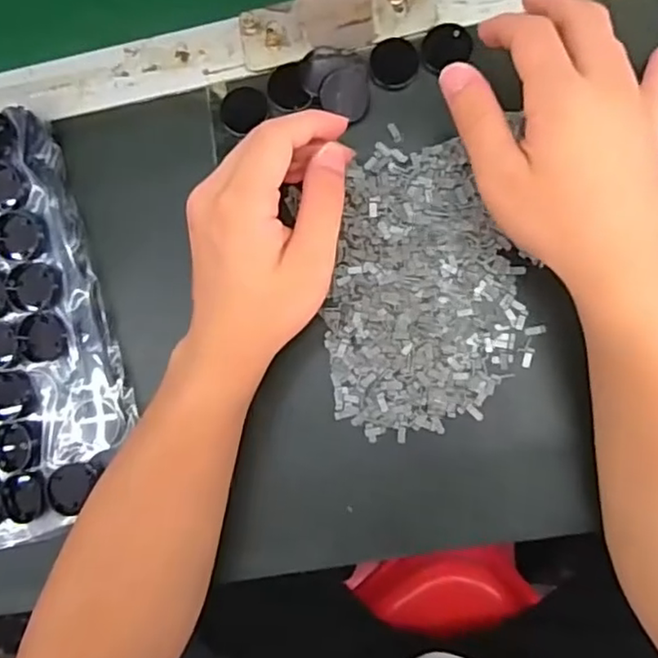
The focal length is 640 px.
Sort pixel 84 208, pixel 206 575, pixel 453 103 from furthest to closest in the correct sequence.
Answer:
pixel 84 208
pixel 206 575
pixel 453 103

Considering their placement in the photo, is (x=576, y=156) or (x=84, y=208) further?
(x=84, y=208)

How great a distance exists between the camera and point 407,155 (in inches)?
15.13

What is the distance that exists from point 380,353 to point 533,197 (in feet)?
0.418

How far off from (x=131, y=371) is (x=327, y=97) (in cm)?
20.7

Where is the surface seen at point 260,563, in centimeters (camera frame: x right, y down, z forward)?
(-4.2, 14.3, 38.8)

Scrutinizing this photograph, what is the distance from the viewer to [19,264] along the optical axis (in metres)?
0.387

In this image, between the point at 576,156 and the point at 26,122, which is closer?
the point at 576,156

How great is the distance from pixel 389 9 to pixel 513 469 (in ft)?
0.950

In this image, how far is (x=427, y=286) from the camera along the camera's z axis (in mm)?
377

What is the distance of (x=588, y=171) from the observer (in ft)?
0.949

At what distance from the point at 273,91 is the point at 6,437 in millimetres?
267

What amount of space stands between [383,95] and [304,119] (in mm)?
86

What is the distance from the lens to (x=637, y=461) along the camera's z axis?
317mm

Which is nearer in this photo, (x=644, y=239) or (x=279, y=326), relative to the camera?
(x=644, y=239)

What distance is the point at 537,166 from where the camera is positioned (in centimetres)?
29.6

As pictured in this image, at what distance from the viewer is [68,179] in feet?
1.333

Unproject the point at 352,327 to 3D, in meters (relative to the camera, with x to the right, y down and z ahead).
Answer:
(0.014, -0.001, 0.380)

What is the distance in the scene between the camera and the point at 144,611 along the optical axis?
0.337 m

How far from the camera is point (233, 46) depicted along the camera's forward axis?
15.74 inches

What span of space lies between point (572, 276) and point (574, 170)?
1.93 inches

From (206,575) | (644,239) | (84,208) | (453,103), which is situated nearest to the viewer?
(644,239)

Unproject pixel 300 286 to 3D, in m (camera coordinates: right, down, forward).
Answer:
(-0.015, -0.022, 0.330)
